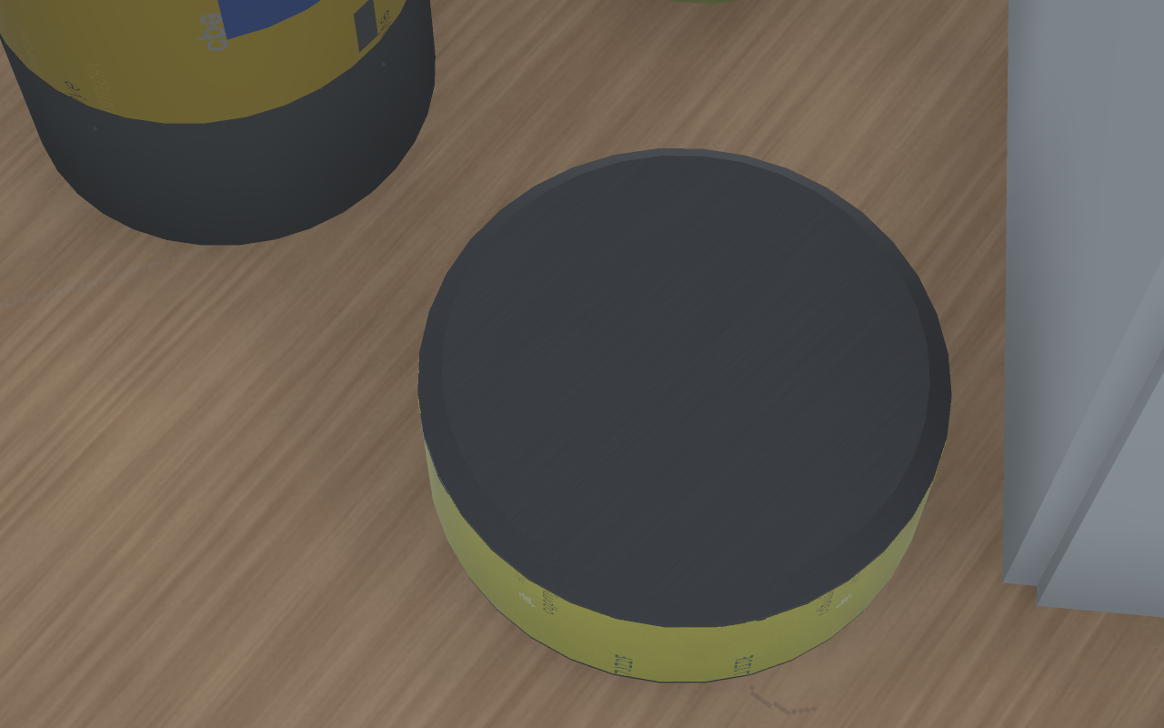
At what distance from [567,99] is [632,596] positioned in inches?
4.61

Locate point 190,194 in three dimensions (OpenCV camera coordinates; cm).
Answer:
(-6.8, -2.9, 37.3)

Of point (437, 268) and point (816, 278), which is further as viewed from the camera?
point (437, 268)

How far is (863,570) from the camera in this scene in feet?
1.08

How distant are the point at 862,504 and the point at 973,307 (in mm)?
69

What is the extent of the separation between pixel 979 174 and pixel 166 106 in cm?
14.9

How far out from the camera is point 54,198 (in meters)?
0.39

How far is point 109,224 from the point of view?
0.39 meters

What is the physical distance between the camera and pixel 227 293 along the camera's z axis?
1.260 ft

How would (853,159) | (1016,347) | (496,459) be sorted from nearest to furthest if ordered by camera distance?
1. (496,459)
2. (1016,347)
3. (853,159)

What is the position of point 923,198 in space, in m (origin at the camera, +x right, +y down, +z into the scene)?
(0.063, -0.030, 0.394)

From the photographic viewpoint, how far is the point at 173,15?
0.33 m

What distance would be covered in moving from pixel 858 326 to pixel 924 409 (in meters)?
0.02

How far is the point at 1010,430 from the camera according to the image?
36.5 cm

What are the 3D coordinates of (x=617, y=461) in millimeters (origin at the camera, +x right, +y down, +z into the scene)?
(5, 15, 331)

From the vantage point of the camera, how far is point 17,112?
1.317 feet

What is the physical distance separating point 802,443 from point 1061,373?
0.133ft

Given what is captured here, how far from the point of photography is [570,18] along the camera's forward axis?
41.2 centimetres

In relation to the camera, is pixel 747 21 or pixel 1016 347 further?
pixel 747 21

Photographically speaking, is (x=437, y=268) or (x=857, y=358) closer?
(x=857, y=358)

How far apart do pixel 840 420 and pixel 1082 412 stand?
0.04 metres

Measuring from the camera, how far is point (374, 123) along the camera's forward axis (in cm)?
37.8

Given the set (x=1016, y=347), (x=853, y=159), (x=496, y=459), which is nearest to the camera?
(x=496, y=459)
